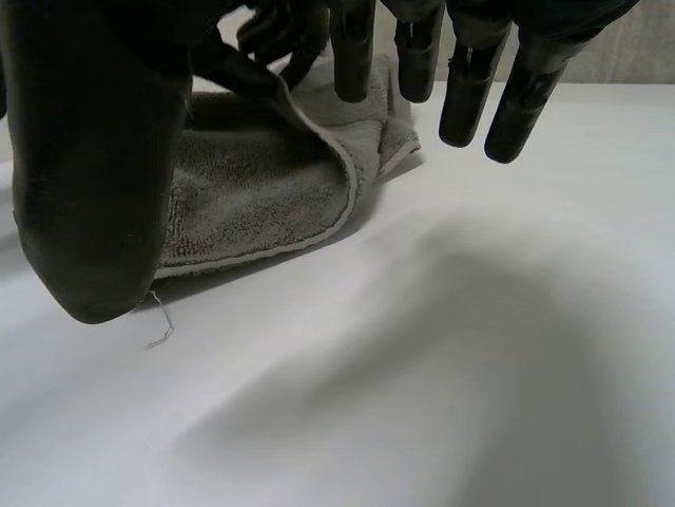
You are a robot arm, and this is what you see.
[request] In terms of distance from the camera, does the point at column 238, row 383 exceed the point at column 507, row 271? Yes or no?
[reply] No.
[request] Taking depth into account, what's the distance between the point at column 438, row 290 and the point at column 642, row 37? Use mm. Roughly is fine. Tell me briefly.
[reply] I get 590 mm.
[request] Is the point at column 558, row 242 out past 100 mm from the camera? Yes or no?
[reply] Yes.
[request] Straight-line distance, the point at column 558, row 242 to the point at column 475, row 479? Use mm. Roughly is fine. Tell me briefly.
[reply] Somewhere around 144 mm.
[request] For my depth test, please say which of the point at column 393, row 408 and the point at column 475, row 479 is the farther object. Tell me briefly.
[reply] Farther: the point at column 393, row 408
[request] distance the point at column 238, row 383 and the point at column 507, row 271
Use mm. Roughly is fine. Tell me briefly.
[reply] 133 mm
